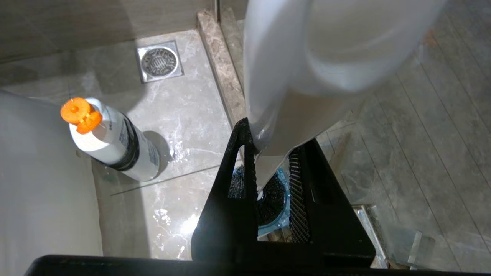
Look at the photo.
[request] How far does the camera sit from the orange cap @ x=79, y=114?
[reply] ~27.4 cm.
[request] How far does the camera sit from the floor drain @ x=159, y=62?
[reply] ~60.0 cm.
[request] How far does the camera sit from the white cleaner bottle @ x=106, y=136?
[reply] ~30.3 cm.
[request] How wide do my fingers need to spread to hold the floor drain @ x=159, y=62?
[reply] ~9.8 cm.
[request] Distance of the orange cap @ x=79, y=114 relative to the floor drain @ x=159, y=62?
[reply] ~36.4 cm.
